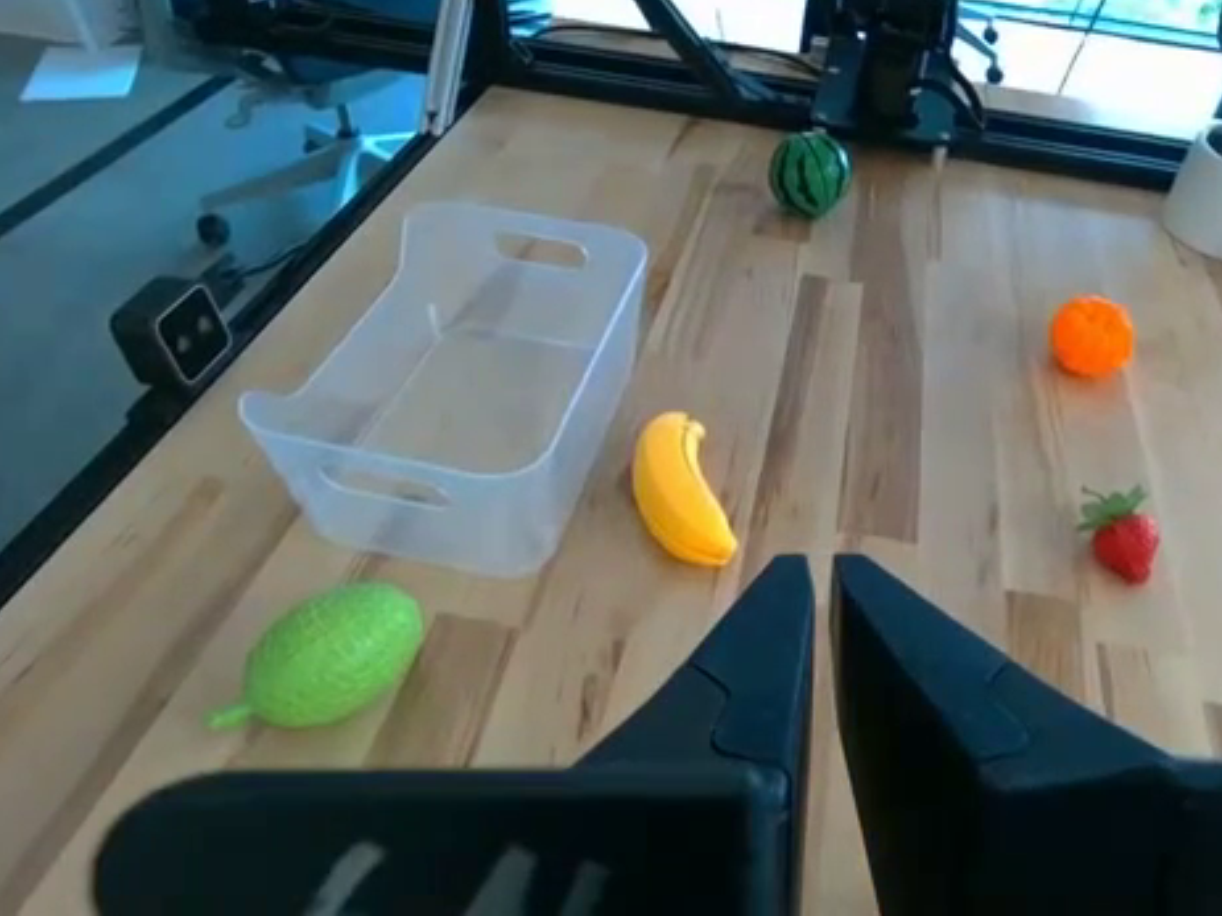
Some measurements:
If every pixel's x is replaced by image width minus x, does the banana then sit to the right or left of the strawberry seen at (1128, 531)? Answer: right
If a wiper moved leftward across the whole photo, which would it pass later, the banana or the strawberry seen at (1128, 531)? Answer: the banana
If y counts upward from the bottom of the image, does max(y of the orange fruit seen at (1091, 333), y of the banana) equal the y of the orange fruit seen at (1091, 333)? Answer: yes
